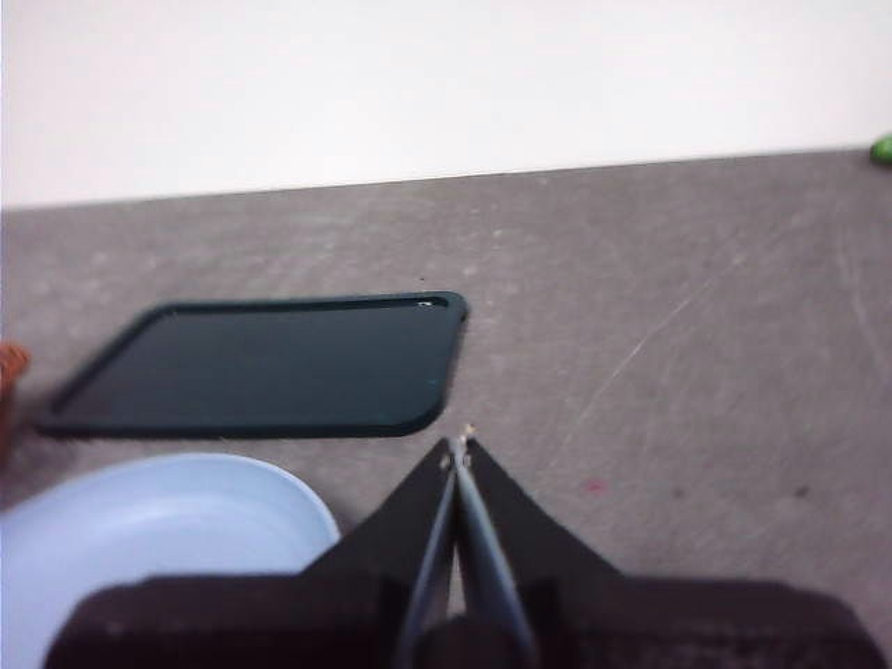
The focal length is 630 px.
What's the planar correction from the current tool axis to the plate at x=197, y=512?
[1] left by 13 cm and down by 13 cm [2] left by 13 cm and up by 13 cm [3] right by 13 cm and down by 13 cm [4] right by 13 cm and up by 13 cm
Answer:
[1] left by 13 cm and down by 13 cm
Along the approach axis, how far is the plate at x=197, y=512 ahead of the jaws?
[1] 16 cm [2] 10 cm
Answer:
[1] 16 cm
